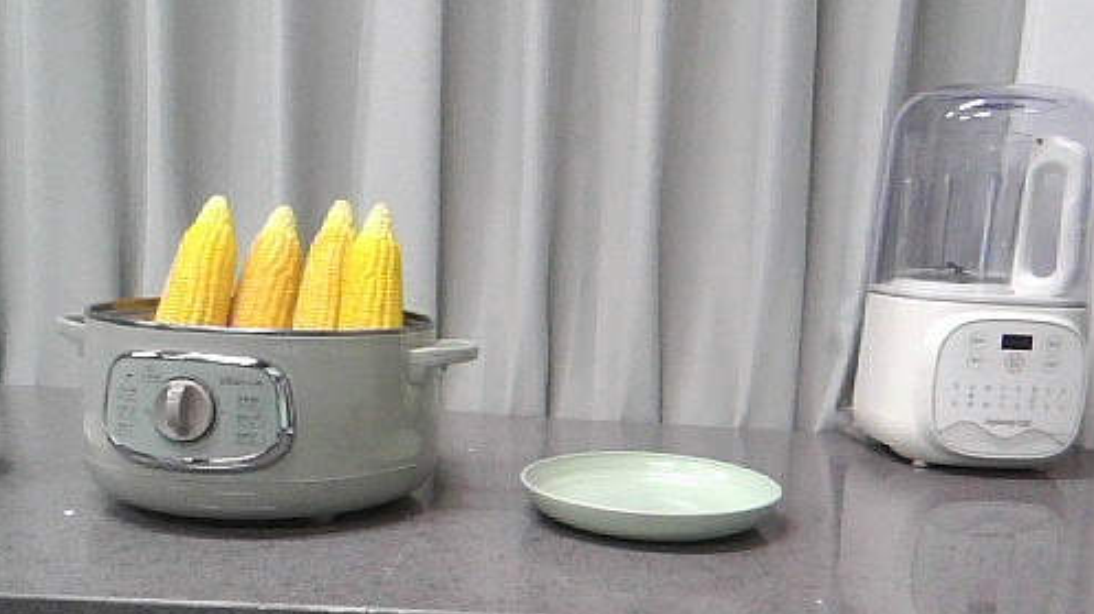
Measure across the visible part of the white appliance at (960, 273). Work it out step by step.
Actual size ≈ 21.1 cm
Edges: (875, 267), (1088, 283)
Apparent size = sqrt((1088 - 875)^2 + (283 - 267)^2) = 214 px
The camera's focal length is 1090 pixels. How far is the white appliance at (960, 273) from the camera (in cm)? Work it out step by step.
Distance from the camera = focal length * actual size / apparent size = 1090 * 21.1 / 214 = 107.5 cm
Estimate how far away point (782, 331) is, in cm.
122.8
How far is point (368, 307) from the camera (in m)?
0.830
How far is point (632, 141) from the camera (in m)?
1.200
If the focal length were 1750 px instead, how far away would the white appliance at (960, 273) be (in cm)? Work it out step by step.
Distance from the camera = focal length * actual size / apparent size = 1750 * 21.1 / 214 = 172.5 cm
